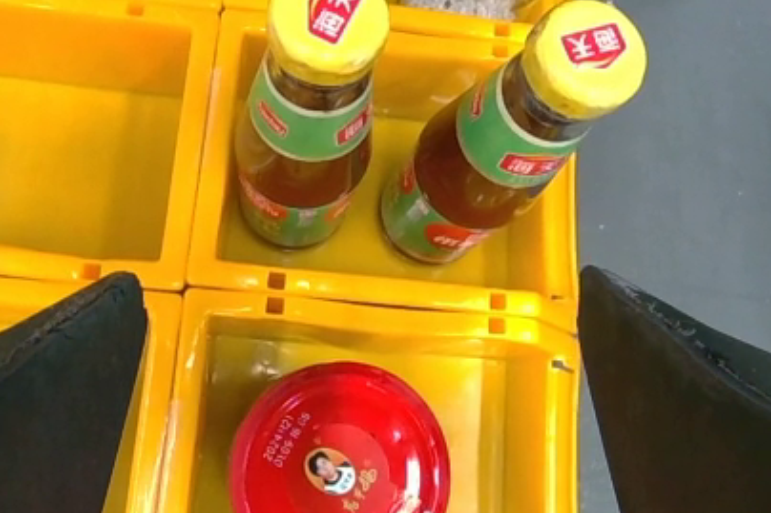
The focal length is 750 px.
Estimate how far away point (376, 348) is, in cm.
33.7
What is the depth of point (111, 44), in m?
0.33
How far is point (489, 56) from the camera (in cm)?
33.0
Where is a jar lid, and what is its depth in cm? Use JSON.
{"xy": [340, 458], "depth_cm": 21.8}
